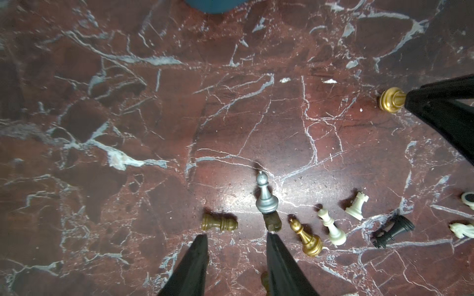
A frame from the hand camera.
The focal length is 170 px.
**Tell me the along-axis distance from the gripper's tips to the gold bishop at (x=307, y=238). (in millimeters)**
Looking down the gripper's axis, the fingertips are behind the gold bishop at (x=307, y=238) by 67 mm.

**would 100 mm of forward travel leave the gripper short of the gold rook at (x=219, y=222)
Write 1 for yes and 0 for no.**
0

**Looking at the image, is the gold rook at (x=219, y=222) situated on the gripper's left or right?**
With the gripper as reference, the gold rook at (x=219, y=222) sits to the left.

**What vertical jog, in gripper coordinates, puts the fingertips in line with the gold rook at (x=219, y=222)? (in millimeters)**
The TCP, moving up or down in the gripper's own frame to center on the gold rook at (x=219, y=222), needs to go 73 mm down.

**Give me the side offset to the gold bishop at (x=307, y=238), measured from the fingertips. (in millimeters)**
The TCP must translate sideways to align with the gold bishop at (x=307, y=238), by 84 mm to the right.

